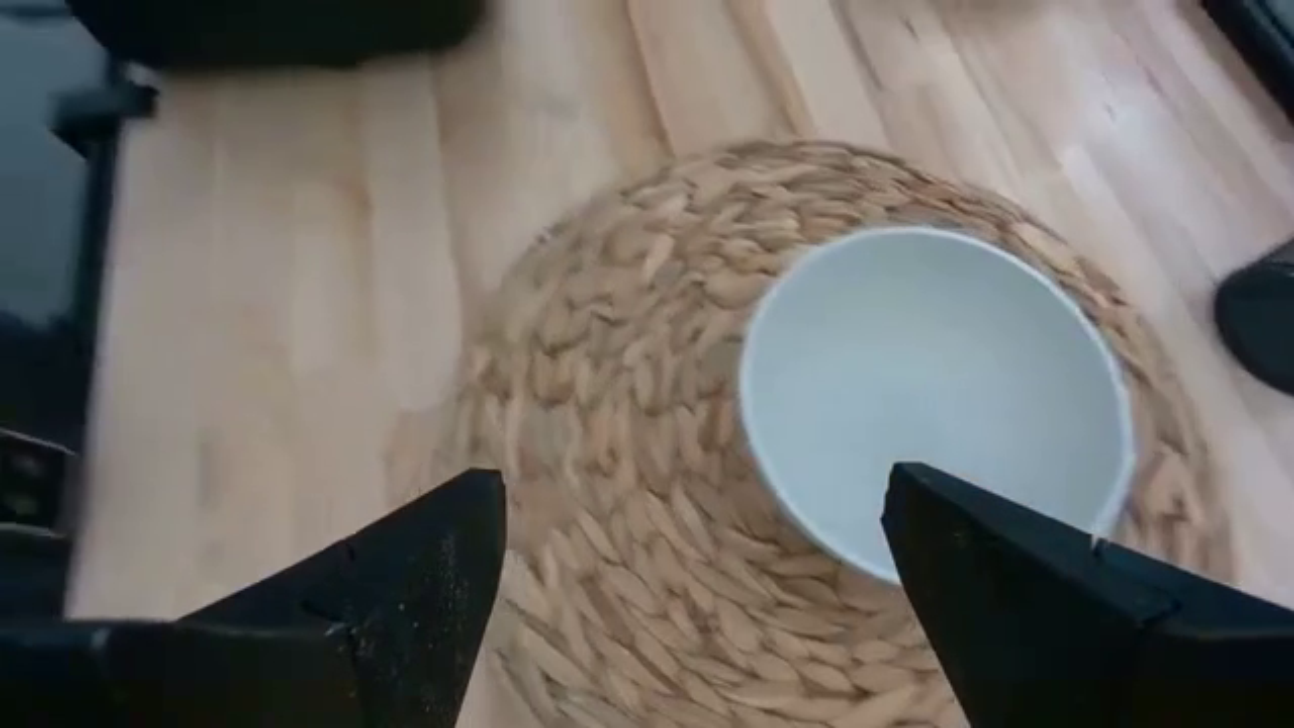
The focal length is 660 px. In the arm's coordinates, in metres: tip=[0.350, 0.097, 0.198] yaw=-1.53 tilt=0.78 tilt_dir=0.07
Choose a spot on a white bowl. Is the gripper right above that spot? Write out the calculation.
White bowl: at (927, 356)
Where the gripper would land: (678, 595)
Gap right in the image ≈ 0.118 m
Gap up in the image ≈ 0.103 m
Image right, in the arm's axes = (cos(yaw), sin(yaw)) = (cos(-1.53), sin(-1.53)) = (0.041, -0.999)
Image up, in the arm's axes = (-sin(yaw), cos(yaw)) = (0.999, 0.041)
Move = gap right · image right + gap up · image up = 0.118 · (0.041, -0.999) + 0.103 · (0.999, 0.041) = (0.108, -0.114) m
Target = tip + move = (0.350, 0.097) + (0.108, -0.114) = (0.458, -0.017) m
Length of the move = √(0.108² + (-0.114)²) = 0.157 m
Lined up (within 0.02 m)? 0.157 ≥ 0.02, so no
